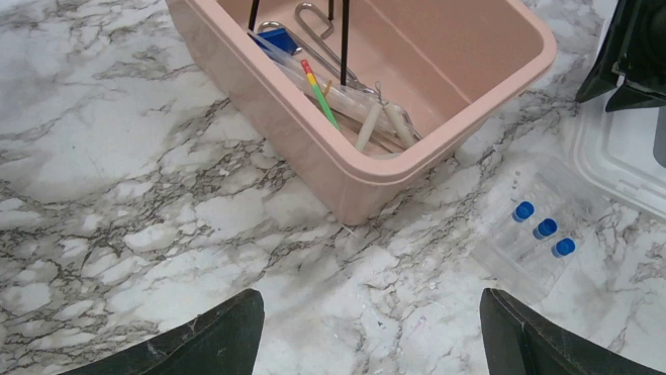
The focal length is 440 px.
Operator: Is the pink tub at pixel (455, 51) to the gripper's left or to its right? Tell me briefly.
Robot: Looks like right.
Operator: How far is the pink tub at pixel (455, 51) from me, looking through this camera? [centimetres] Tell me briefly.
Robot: Roughly 41cm from the viewpoint.
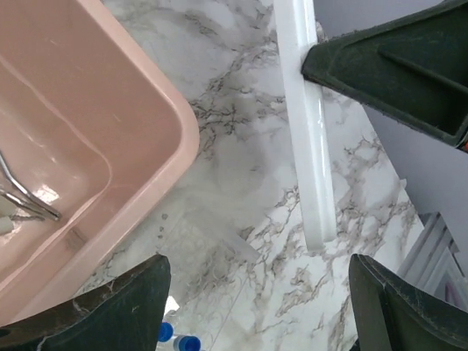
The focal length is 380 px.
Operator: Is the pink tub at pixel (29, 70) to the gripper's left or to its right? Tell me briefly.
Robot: Looks like left.
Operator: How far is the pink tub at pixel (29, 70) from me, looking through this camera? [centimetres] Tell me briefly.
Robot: Roughly 25cm from the viewpoint.
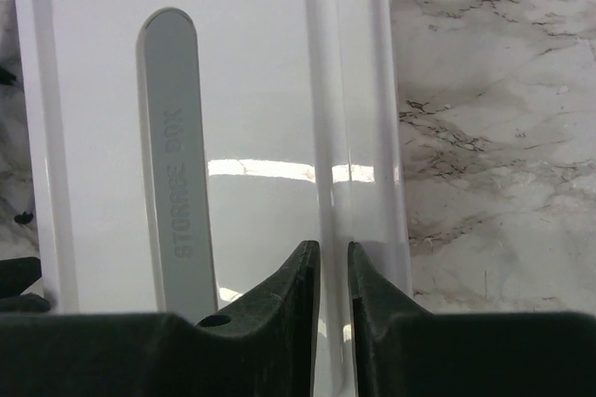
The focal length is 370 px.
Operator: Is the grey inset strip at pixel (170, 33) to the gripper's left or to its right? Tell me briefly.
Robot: Looks like left.
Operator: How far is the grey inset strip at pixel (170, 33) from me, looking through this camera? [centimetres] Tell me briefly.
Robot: Roughly 18cm from the viewpoint.
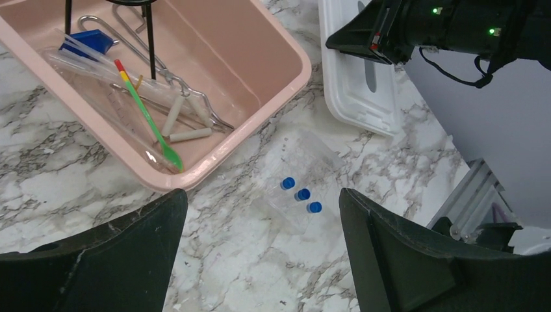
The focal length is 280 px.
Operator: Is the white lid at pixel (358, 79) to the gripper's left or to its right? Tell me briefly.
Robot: Looks like right.
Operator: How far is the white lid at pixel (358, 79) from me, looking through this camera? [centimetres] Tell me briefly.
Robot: Roughly 44cm from the viewpoint.
